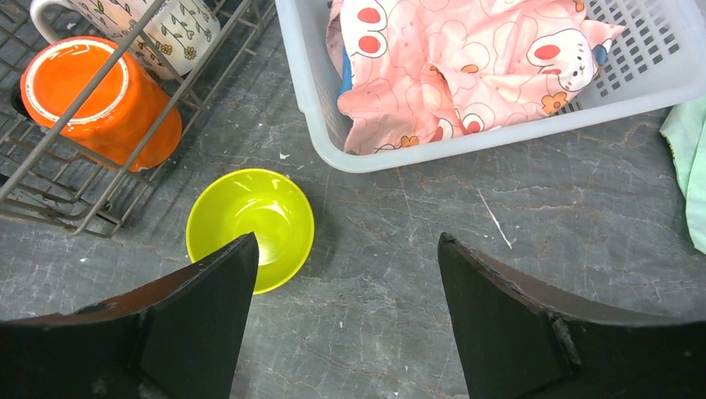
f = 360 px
Operator: Should a person facing the camera turn right to look at the thin white scratch at column 508, row 243?
Robot: No.
Operator: If the picture stays fixed, which way must the frame move to put the thin white scratch at column 508, row 243 in the centre, right or left?
Robot: Right.
Operator: If the photo were mistakenly rotated 180 degrees and then flipped top-to-bottom, which side of centre would the dish rack at column 87, row 183 be on, left or right?
Robot: Right.
